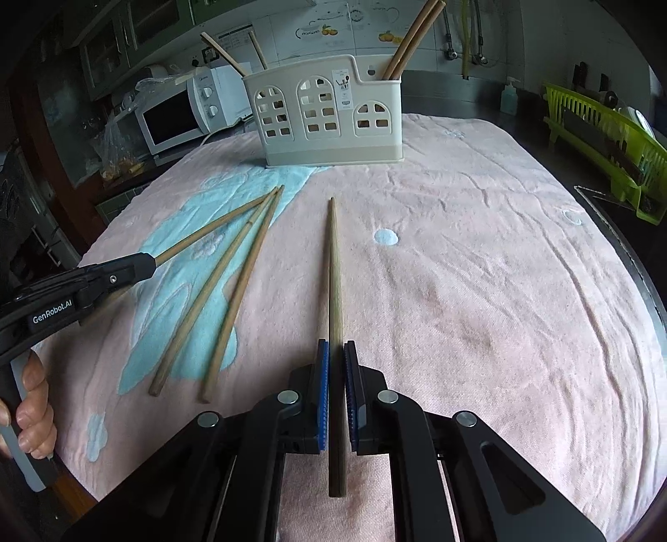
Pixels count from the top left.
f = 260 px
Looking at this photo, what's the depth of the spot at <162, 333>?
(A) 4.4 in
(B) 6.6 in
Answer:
B
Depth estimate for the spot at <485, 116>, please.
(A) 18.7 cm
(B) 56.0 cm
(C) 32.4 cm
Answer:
B
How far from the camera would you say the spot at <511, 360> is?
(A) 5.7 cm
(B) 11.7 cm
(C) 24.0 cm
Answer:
B
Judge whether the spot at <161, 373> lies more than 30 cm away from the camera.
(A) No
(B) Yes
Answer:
A
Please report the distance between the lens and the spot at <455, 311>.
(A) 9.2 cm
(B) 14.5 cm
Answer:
B
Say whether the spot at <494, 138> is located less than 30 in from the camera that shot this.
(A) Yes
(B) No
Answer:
A
